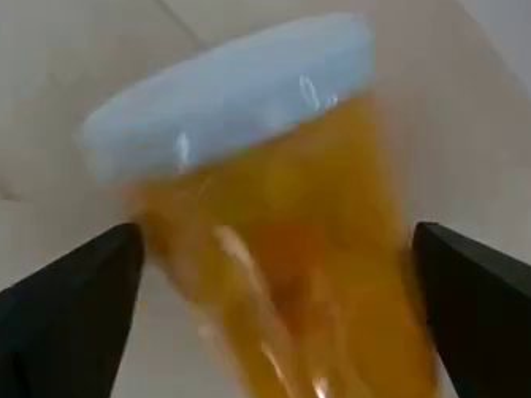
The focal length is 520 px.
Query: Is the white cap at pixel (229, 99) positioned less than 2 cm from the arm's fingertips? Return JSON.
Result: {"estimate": false}
